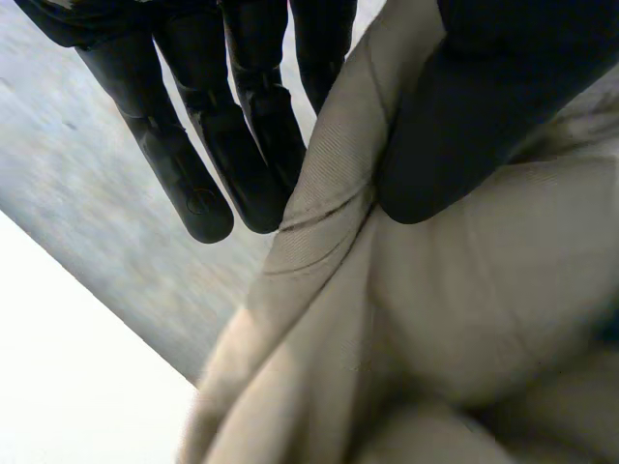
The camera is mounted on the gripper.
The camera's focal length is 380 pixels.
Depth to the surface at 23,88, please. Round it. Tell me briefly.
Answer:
44cm.
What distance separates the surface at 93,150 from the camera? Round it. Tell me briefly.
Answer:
Roughly 44cm from the viewpoint.
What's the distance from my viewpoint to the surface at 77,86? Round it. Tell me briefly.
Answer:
Somewhere near 44cm.
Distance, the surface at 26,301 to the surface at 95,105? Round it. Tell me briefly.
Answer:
Best guess: 23cm.
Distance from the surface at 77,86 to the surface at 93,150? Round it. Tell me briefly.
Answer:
roughly 8cm
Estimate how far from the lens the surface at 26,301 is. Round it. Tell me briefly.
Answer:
Roughly 38cm.
